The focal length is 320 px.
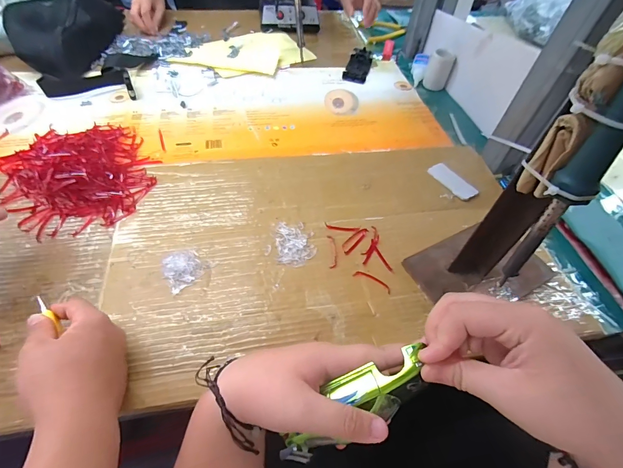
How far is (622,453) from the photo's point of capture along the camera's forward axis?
0.563ft

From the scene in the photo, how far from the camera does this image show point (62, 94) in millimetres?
558

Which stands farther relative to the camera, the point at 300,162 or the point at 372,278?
the point at 300,162

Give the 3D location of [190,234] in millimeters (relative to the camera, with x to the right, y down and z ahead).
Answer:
(-147, 1, 395)

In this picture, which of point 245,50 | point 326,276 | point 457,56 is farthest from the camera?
point 245,50

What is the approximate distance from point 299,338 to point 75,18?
700 millimetres

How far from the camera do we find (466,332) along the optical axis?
0.682 feet

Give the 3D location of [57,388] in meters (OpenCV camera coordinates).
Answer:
(-0.175, 0.107, 0.224)

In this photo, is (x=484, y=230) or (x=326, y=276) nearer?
(x=484, y=230)

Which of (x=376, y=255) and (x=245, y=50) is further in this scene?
(x=245, y=50)

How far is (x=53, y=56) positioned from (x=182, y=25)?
11.64 inches

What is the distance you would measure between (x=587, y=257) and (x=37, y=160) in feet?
2.364

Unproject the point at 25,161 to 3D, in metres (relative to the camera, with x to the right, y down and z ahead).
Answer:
(-0.384, -0.097, 0.435)

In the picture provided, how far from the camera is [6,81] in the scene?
0.524 meters

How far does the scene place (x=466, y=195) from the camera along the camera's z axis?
0.461m

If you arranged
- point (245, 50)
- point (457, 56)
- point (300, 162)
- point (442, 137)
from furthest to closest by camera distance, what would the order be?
point (245, 50)
point (457, 56)
point (442, 137)
point (300, 162)

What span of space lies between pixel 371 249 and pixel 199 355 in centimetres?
22.2

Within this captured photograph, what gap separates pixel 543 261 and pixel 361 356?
294 millimetres

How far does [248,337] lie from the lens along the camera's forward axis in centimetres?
32.2

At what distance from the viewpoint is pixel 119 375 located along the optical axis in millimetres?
265

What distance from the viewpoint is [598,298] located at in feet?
1.228

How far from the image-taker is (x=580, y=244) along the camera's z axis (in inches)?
16.51

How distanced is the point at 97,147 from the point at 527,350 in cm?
53.0
